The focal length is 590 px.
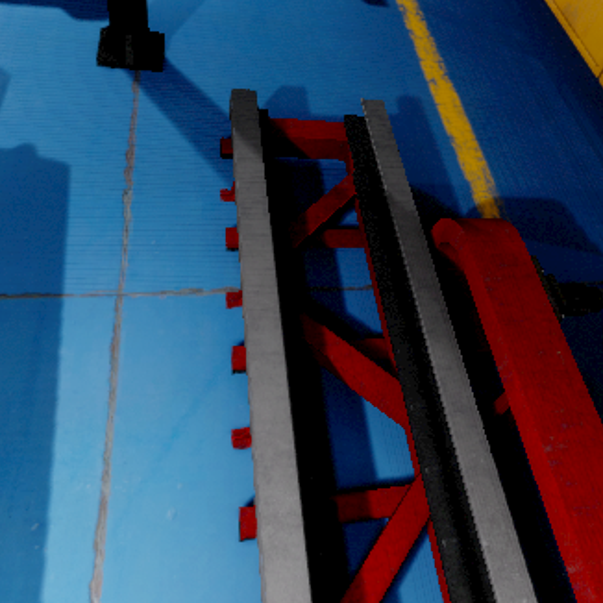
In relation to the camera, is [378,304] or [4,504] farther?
[378,304]

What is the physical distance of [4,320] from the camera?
260 cm

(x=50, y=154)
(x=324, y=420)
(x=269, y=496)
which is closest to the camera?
(x=269, y=496)

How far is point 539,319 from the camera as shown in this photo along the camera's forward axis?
86.1 inches

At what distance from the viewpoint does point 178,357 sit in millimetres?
2598

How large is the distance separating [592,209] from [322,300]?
194 centimetres

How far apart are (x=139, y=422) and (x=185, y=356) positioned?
322mm

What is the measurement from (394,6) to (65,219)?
10.4ft

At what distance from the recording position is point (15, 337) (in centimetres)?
256

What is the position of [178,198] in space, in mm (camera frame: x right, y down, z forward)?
(-604, -537, 3081)

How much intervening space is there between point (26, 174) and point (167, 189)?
65cm

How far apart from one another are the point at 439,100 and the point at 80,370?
282cm

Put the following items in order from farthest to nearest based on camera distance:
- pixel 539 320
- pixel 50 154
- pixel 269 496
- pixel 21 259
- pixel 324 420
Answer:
pixel 50 154, pixel 21 259, pixel 324 420, pixel 539 320, pixel 269 496

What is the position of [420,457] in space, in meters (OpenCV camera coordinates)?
(0.44, 0.56, 2.16)

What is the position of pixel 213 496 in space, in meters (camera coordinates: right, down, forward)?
(-0.30, 0.70, 2.31)

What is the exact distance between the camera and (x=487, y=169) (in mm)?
3572

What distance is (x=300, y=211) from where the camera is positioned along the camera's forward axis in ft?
10.3

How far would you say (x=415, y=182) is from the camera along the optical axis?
3407 mm

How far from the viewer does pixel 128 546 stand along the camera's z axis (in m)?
2.19

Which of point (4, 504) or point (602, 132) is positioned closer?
point (4, 504)

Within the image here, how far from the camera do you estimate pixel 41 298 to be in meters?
2.67

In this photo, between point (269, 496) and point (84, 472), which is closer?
point (269, 496)

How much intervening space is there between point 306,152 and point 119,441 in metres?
1.74
